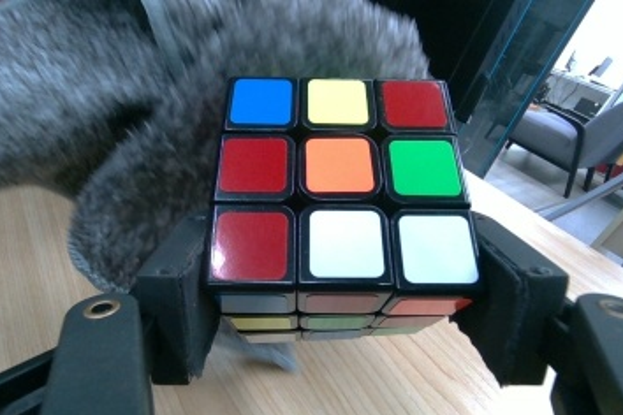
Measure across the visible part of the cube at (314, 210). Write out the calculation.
True size ~ 5.7 cm
Opposite edges: (210, 210), (469, 210)
Size in pixels = 469 - 210 = 259 px
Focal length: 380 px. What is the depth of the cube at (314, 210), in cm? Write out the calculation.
Depth = focal length * true size / size in pixels = 380 * 5.7 / 259 = 8.4 cm
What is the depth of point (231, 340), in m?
0.195
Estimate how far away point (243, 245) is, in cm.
7.9
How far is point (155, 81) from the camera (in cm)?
13.4
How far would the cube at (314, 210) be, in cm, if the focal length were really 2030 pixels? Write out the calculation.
Depth = focal length * true size / size in pixels = 2030 * 5.7 / 259 = 44.7 cm
